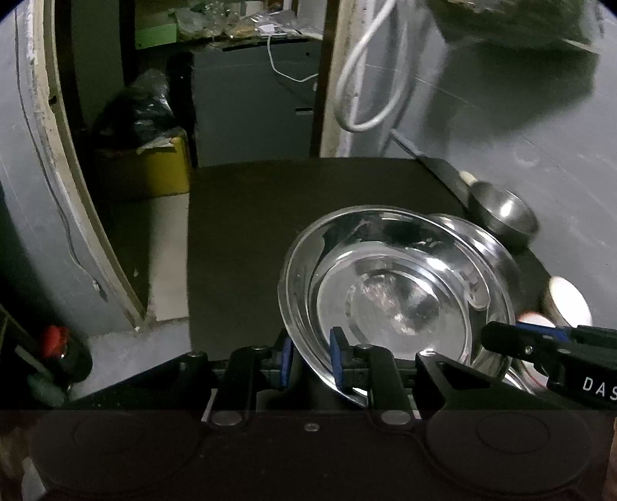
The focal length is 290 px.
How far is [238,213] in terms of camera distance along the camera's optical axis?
347mm

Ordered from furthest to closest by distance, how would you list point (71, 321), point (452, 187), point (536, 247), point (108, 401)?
1. point (71, 321)
2. point (452, 187)
3. point (536, 247)
4. point (108, 401)

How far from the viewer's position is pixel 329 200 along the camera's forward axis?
0.384 meters

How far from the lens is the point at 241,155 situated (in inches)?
41.37

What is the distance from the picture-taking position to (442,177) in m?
0.468

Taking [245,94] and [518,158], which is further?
[245,94]

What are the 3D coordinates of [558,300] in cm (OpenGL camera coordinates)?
(30.2, -4.3, -25.4)

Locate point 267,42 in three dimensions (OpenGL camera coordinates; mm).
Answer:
(-153, 772, -769)

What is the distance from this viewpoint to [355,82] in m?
0.608

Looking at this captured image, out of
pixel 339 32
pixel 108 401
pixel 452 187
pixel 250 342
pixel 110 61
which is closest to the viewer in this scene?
pixel 108 401

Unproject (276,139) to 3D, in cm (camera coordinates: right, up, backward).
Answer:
(-13.9, 49.4, -104.6)

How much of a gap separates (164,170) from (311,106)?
934 millimetres

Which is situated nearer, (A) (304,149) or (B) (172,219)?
(A) (304,149)

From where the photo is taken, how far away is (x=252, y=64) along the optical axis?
2.614 ft

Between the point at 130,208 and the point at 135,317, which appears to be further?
the point at 130,208

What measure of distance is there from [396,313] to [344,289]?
40 millimetres

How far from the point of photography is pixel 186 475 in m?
0.039

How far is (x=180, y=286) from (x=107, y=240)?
0.461m

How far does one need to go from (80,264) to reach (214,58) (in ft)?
2.635

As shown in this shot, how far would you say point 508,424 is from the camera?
4.7cm

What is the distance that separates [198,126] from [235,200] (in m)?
0.759

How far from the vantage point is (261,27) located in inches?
32.60

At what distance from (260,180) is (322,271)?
0.840 feet
